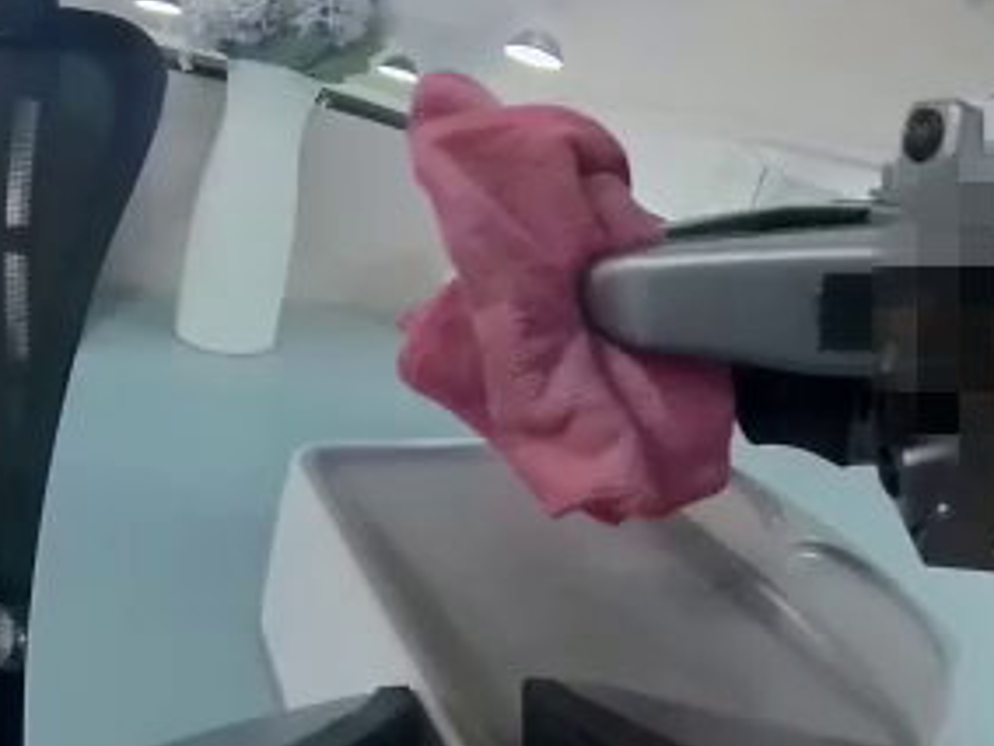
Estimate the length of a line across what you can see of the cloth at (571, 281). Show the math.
Actual span ~ 11.0 cm
Opposite edges: (561, 514), (579, 115)
Span in pixels = sqrt((579 - 561)**2 + (514 - 115)**2) = 399 px
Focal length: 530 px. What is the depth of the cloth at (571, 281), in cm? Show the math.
Depth = focal length * actual span / span in pixels = 530 * 11.0 / 399 = 14.6 cm
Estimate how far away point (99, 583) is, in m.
0.20
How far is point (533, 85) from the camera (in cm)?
453.2
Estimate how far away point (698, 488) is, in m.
0.15
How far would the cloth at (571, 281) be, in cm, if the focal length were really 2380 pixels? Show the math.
Depth = focal length * actual span / span in pixels = 2380 * 11.0 / 399 = 65.6 cm
